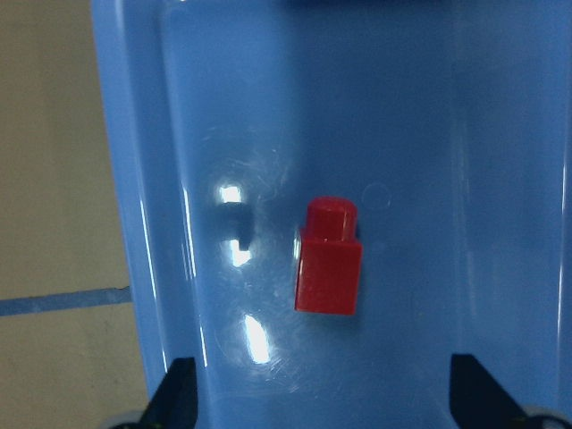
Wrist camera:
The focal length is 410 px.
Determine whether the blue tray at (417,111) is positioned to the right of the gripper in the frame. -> Yep
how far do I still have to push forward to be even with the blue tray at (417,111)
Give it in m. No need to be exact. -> 0.08
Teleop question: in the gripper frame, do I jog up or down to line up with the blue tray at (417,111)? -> up
